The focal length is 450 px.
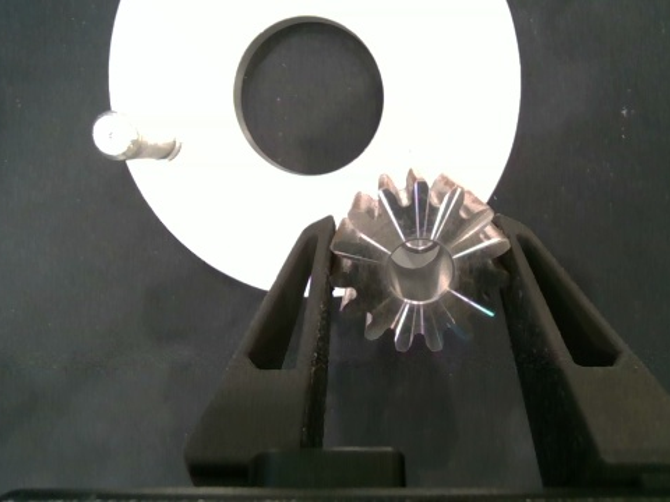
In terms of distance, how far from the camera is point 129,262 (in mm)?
185

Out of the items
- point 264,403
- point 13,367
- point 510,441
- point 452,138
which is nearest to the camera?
point 264,403

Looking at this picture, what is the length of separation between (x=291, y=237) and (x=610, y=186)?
11.3 cm

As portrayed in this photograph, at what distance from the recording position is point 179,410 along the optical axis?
7.72 inches

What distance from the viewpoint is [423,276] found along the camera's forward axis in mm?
103

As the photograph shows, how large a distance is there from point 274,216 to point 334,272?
6.1 cm

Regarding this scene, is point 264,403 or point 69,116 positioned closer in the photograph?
point 264,403

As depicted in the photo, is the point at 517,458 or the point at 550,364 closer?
the point at 550,364

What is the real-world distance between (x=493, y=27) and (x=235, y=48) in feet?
0.28

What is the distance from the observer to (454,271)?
10.1cm

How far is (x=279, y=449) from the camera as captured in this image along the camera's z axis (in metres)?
0.06

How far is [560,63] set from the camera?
0.14 metres

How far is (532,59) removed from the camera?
14.4cm

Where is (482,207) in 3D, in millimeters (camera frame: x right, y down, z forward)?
(33, -10, 100)

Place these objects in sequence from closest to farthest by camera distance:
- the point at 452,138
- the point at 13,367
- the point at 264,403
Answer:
the point at 264,403
the point at 452,138
the point at 13,367

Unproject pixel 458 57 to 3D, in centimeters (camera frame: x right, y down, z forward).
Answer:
(3.9, -6.2, 14.1)

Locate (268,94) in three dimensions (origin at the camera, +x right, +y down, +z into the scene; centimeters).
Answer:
(-2.3, -5.5, 16.0)

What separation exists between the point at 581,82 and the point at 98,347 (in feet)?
0.69

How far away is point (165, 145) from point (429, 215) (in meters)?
0.10

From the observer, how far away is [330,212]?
15.9 cm

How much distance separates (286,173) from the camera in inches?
6.27

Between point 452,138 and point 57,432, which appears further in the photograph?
point 57,432

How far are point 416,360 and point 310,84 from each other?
0.358 feet
